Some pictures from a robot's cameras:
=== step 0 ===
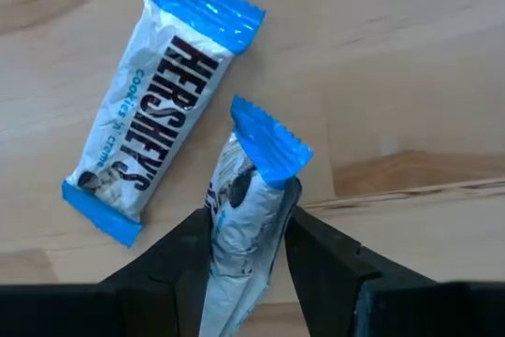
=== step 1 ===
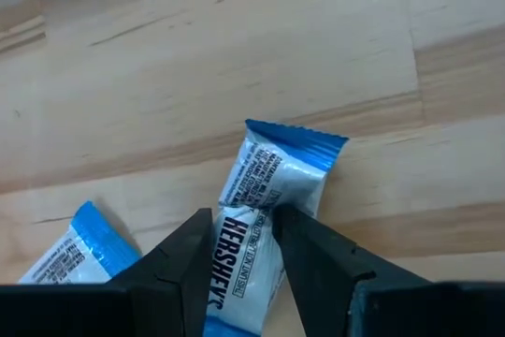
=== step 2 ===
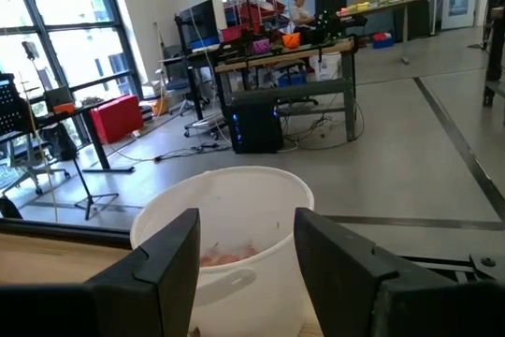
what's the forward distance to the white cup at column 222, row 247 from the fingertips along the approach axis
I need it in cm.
15.6 cm.
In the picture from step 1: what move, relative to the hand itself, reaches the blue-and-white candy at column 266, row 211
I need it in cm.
Right by 0.3 cm, up by 0.8 cm, back by 0.8 cm.
